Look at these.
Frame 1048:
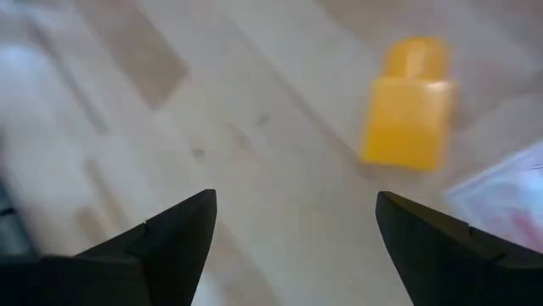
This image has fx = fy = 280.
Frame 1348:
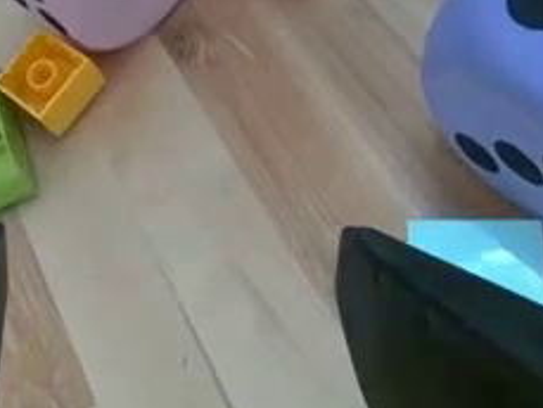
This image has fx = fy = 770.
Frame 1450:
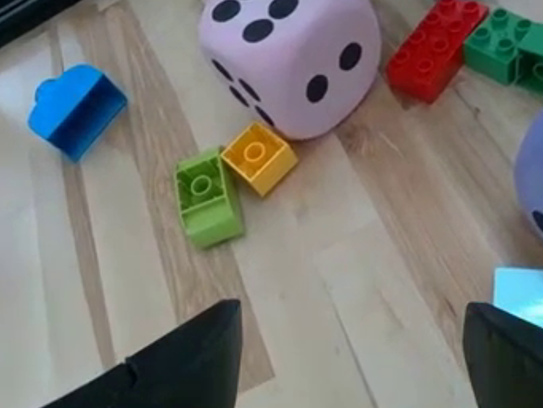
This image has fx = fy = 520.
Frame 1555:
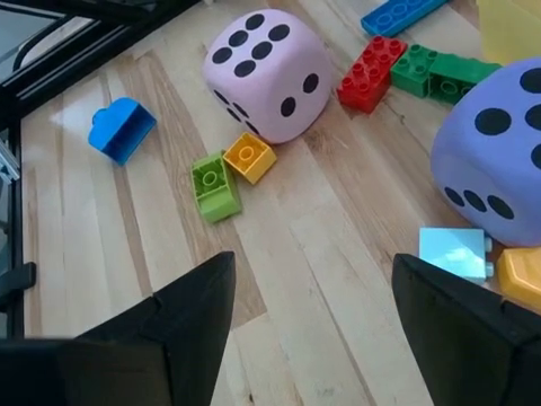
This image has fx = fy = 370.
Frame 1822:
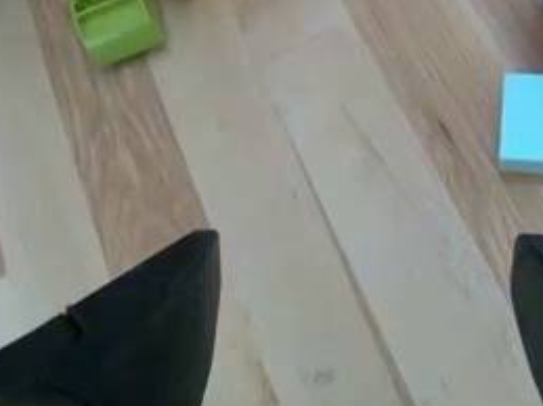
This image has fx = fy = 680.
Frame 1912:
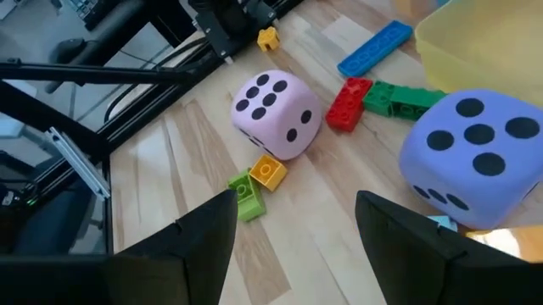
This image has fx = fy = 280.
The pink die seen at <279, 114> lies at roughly 11.3 in from the camera.
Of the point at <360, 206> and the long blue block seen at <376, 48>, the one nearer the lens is the point at <360, 206>.
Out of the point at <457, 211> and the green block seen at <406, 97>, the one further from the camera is the green block seen at <406, 97>.
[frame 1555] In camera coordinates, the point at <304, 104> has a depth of 11.9 in.
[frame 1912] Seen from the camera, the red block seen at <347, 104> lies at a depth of 12.7 in.
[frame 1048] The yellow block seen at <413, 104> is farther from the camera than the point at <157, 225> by 1.7 in.
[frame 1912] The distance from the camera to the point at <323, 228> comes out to 11.3 in.
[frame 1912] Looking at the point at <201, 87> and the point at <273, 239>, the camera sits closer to the point at <273, 239>.
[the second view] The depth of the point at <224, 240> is 11.4 in.
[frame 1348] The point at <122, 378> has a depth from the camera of 10.9 in.
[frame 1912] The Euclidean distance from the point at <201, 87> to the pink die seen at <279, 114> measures 11.0 in.
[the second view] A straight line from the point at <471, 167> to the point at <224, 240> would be 3.5 in long.
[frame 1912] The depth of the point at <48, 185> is 22.3 in.
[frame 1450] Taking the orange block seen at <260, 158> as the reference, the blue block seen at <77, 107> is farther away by 2.9 in.
